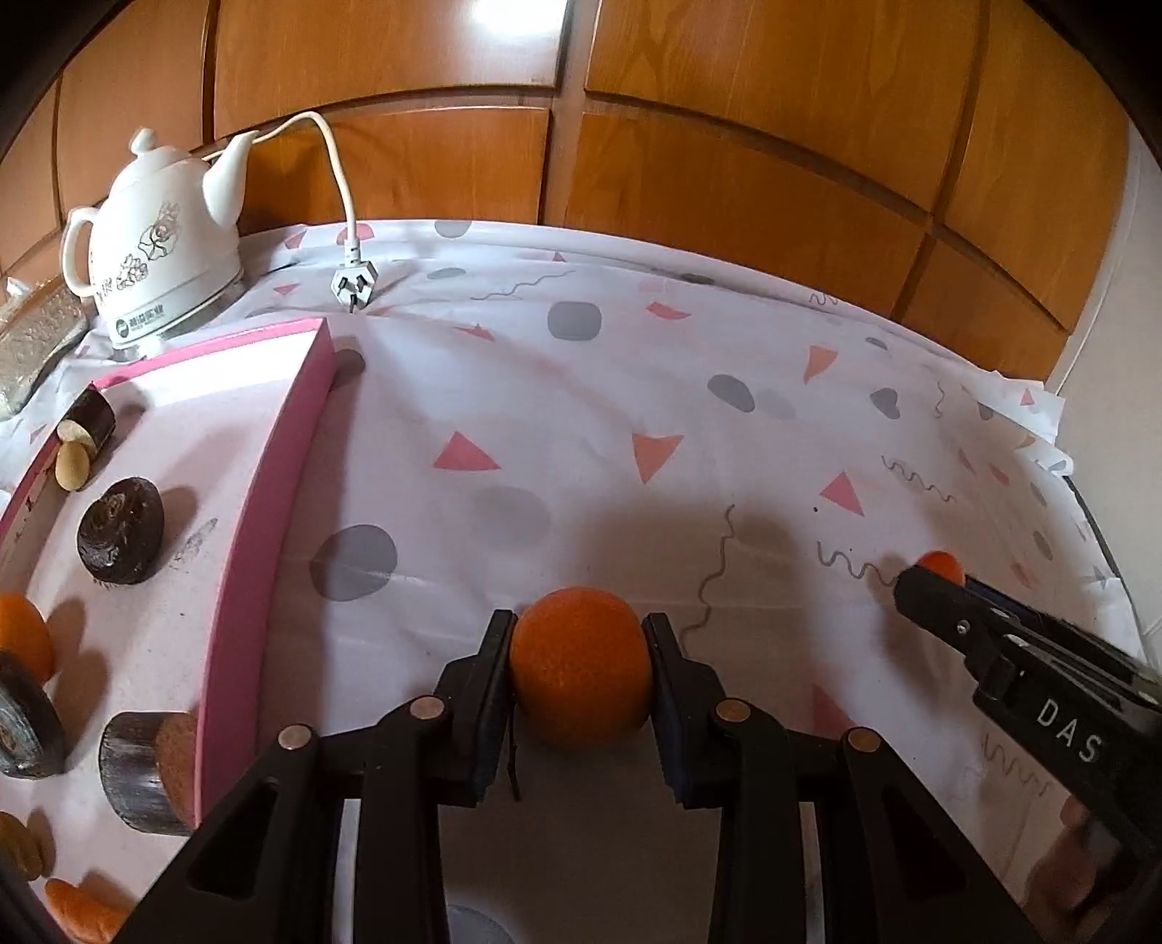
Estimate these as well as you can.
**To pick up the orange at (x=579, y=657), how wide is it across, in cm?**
About 3.1 cm

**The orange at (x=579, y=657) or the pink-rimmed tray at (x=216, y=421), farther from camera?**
The pink-rimmed tray

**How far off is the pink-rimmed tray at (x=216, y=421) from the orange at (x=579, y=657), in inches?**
About 8.2 in

